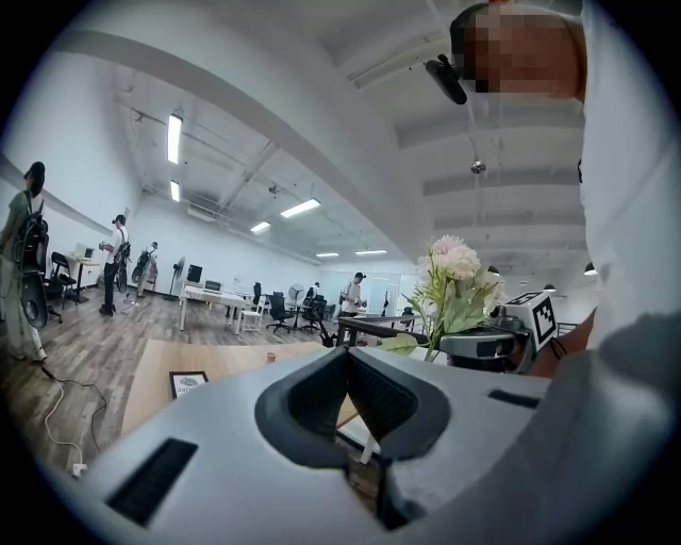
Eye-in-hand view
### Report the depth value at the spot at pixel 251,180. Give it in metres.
3.188m

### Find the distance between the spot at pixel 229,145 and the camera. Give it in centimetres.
208.6cm

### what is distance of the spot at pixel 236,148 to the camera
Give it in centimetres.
216.1cm

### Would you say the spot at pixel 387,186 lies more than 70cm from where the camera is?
yes

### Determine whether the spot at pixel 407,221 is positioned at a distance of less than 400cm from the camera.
yes

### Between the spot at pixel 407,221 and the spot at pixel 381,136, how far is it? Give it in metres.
1.303m

